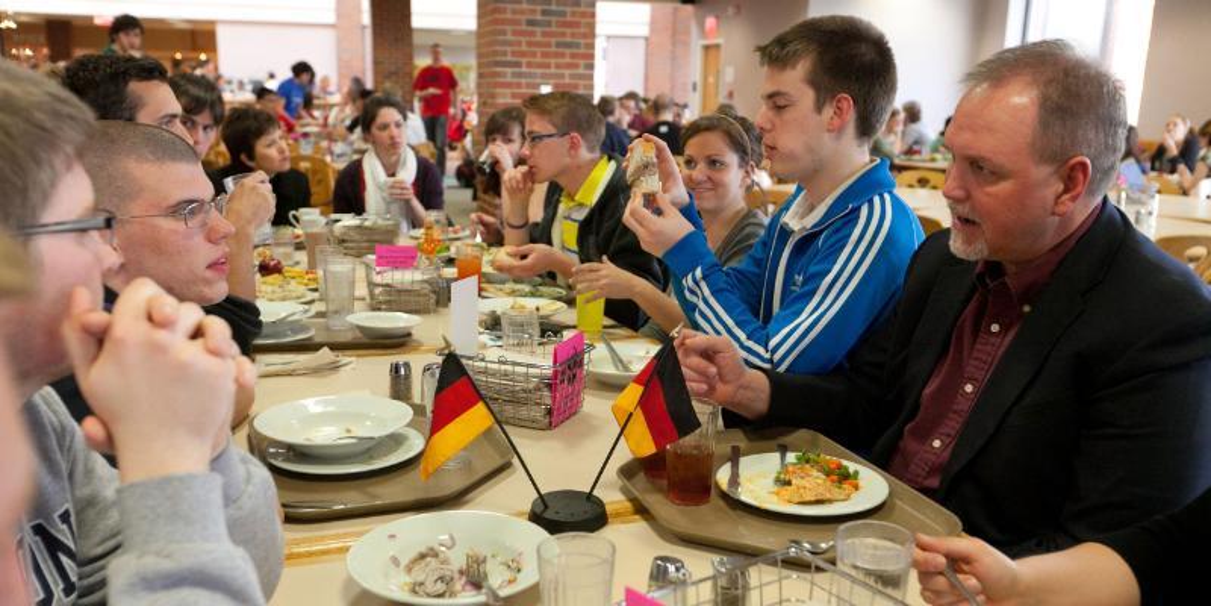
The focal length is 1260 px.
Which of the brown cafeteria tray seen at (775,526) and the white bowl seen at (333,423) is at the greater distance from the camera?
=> The white bowl.
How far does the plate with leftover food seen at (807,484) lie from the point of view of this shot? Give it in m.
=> 1.64 metres.
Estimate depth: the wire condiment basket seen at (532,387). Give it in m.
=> 1.91 metres.
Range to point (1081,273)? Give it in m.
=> 1.69 metres.
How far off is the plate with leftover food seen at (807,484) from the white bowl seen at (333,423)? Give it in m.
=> 0.69 metres.
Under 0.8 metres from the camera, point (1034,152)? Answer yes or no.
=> No.
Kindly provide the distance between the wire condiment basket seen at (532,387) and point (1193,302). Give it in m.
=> 0.92 metres.
